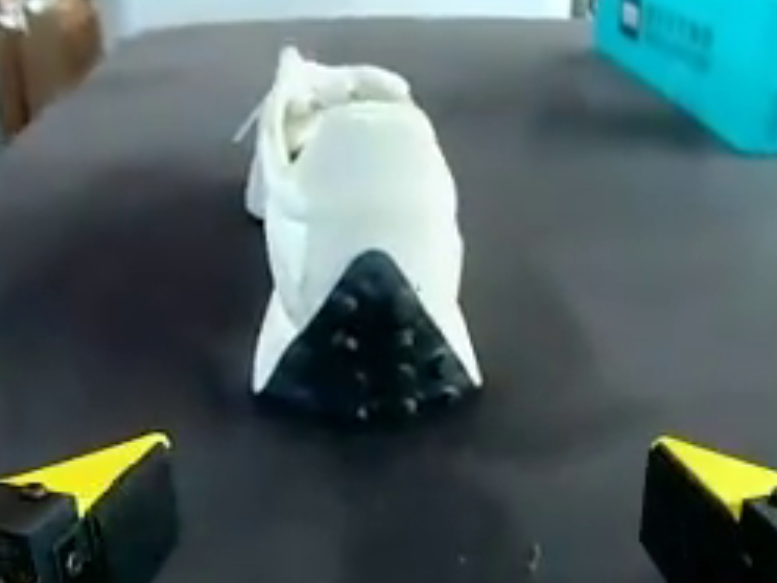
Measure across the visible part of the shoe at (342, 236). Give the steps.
Physical size ≈ 7.2 cm
Edge pixels: (265, 239), (460, 232)
Size in pixels = √((460 - 265)² + (239 - 232)²) = 195 px
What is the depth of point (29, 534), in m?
0.06
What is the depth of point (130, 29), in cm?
140.3
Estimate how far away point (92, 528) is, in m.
0.08
